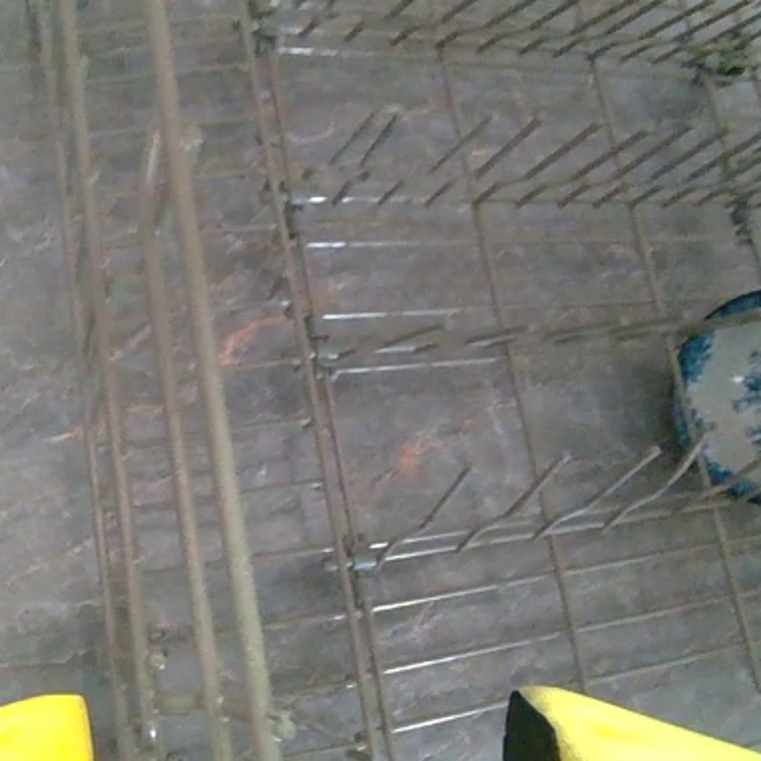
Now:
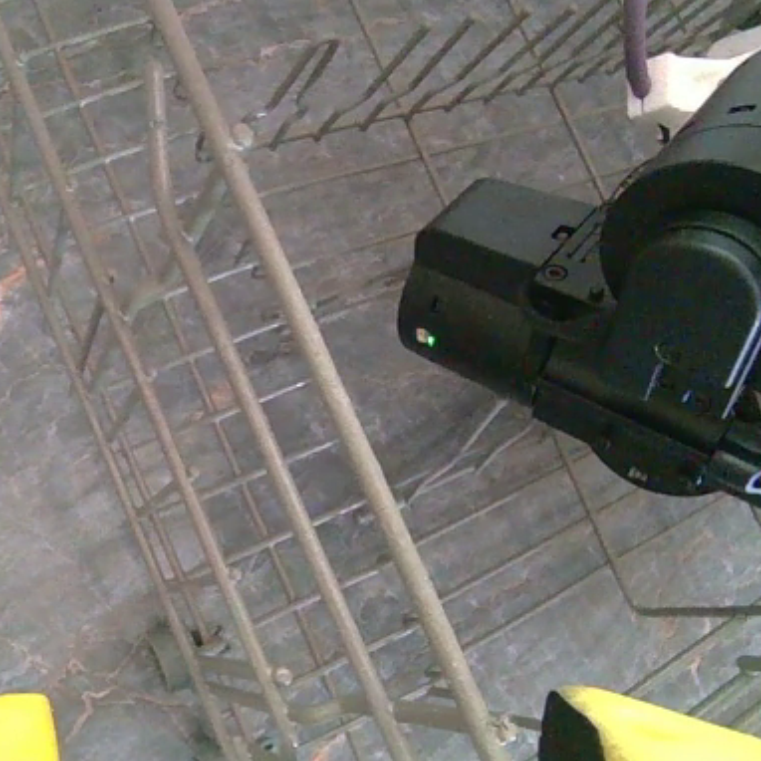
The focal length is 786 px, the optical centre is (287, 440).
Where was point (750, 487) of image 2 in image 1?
moved
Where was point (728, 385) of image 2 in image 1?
moved
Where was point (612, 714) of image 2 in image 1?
on the gripper
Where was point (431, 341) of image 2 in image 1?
moved
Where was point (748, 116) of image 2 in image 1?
moved
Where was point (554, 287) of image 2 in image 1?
moved
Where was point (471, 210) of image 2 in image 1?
moved
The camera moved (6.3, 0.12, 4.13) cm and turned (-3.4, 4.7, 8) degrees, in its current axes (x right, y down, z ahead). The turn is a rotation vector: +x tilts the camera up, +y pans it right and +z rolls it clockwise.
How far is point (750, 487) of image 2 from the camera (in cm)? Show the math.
In image 1: it moved, so can't triangulate
Depth by eye ≈ 23.5 cm
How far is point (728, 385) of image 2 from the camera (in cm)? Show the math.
In image 1: it moved, so can't triangulate
Depth by eye ≈ 19.6 cm
